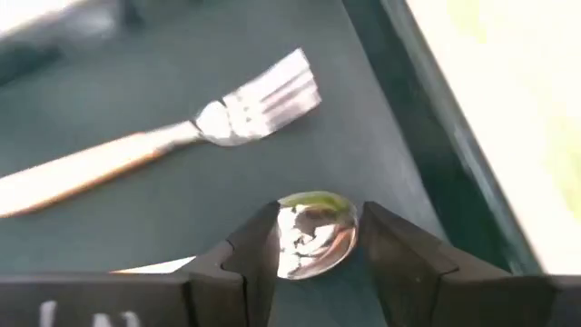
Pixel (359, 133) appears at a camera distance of 138mm.
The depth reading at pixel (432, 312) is 61mm.
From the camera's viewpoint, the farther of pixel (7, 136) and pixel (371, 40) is pixel (7, 136).
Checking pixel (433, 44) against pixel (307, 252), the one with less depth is pixel (307, 252).
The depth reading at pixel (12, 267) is 160mm.
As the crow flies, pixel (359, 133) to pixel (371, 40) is 45mm.
